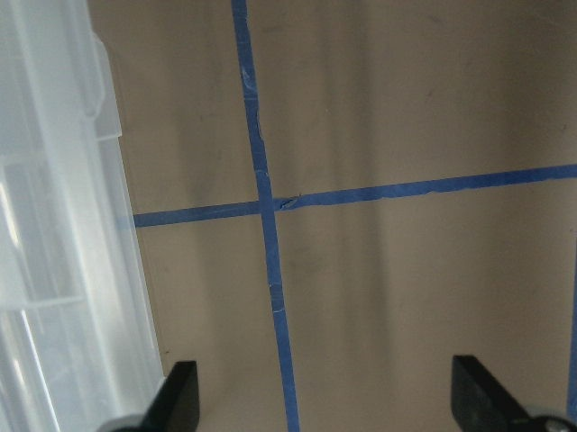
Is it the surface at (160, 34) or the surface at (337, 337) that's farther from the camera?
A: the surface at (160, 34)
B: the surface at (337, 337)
B
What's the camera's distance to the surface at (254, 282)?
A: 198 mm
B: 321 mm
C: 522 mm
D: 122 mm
B
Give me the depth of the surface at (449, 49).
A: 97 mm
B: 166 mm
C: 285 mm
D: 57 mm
C
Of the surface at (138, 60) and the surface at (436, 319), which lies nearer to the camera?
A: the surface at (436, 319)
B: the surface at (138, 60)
B
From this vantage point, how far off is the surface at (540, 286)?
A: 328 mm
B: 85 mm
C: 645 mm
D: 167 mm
A
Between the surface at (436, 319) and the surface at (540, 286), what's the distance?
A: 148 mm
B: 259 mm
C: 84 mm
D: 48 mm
C
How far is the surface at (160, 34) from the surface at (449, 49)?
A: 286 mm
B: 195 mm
B
